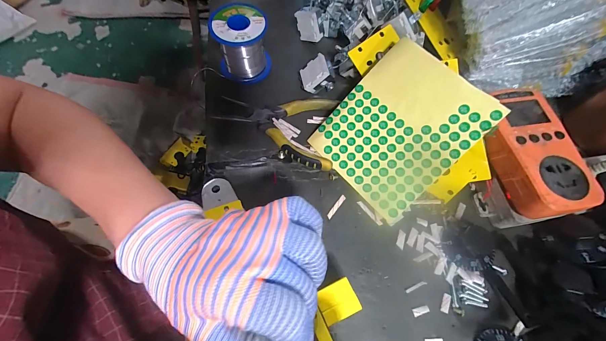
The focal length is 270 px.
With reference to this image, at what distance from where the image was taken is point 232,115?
31.3 cm

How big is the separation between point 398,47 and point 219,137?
0.22 meters

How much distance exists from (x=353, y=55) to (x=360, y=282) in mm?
252

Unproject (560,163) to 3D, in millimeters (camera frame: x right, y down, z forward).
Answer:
(235, -6, 242)

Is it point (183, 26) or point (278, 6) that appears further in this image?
point (183, 26)

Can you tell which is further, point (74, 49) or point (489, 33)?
point (74, 49)

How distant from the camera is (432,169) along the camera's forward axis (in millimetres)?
270

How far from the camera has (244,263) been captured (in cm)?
14.5

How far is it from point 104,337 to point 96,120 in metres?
0.20

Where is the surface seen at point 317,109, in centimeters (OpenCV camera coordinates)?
(1.8, -7.5, 32.8)

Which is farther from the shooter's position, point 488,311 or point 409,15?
point 409,15

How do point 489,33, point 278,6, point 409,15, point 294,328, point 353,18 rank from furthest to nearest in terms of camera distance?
point 278,6 > point 353,18 > point 409,15 > point 489,33 > point 294,328

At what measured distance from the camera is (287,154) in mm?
300

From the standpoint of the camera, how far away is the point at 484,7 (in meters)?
0.27

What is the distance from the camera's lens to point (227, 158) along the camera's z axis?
29.9cm

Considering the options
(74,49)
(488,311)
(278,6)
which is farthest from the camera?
(74,49)

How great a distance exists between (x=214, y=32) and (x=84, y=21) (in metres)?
1.86

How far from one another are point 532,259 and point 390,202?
15.4 centimetres

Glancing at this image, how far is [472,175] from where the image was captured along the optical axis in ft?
0.89

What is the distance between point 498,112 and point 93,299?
430 mm

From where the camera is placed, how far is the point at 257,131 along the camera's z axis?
311 mm

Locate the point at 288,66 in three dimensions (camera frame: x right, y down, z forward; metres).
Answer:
(-0.020, -0.140, 0.356)

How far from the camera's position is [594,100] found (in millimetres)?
319
